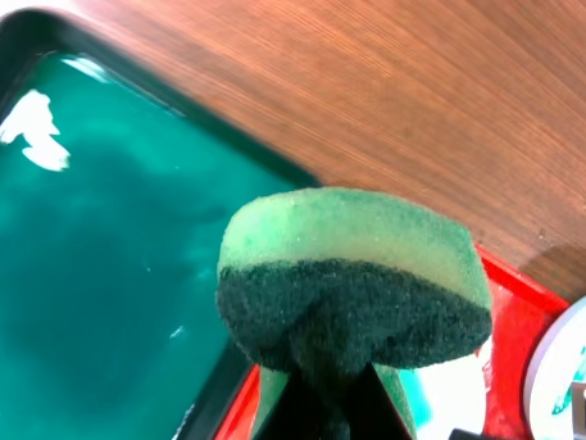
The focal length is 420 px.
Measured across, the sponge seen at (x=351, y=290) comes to 0.052 meters.
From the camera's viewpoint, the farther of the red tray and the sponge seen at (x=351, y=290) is the red tray.
